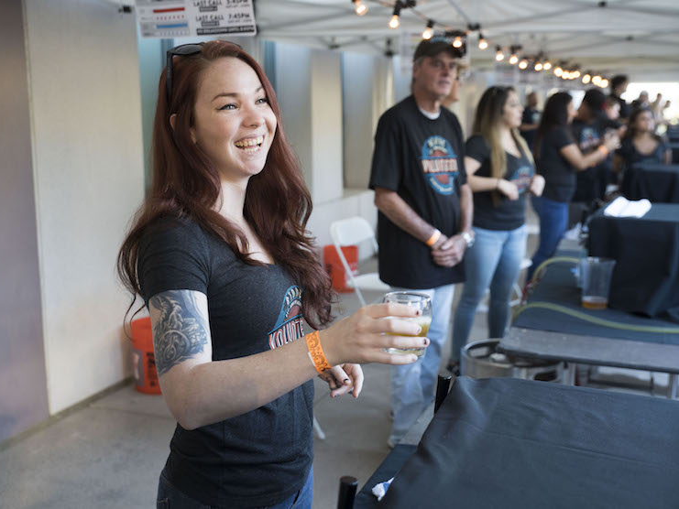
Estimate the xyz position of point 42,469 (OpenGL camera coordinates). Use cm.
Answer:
(-137, -99, -323)

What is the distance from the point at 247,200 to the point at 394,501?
722 mm

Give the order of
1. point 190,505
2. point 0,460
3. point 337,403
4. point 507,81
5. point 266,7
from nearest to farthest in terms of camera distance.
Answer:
point 190,505, point 0,460, point 337,403, point 266,7, point 507,81

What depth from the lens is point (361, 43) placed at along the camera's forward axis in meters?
7.25

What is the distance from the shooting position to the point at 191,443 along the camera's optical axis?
129 centimetres

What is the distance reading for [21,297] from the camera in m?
3.44

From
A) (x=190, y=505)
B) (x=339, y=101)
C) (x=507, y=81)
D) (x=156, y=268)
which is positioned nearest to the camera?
(x=156, y=268)

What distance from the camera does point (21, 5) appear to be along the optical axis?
332 centimetres

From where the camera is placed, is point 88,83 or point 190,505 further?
point 88,83

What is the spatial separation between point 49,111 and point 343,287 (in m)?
3.49

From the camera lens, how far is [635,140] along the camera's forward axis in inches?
260

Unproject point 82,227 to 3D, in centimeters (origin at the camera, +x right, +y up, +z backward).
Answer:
(-139, 15, -380)

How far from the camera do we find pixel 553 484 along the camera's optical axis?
101cm

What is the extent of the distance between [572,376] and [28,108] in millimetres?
2752

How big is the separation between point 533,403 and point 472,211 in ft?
7.56

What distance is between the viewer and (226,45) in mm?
1288

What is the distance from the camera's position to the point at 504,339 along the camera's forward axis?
2.51m

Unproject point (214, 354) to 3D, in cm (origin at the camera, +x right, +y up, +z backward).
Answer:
(-22, -17, -123)

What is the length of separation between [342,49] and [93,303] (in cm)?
421

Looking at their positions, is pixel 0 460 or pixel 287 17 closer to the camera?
pixel 0 460

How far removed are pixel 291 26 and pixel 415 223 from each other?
2.83 metres

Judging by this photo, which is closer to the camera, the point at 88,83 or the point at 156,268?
the point at 156,268

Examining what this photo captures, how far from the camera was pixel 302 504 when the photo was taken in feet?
4.68
